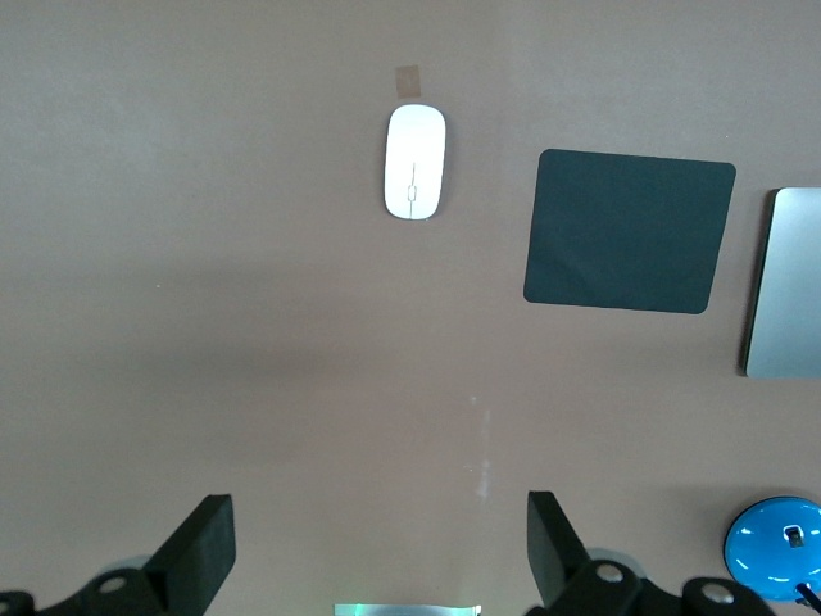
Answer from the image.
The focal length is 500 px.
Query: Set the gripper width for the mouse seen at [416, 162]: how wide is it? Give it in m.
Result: 0.060m
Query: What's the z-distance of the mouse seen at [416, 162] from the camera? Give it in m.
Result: 0.508m
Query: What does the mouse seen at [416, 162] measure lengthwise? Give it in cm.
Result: 11.4cm
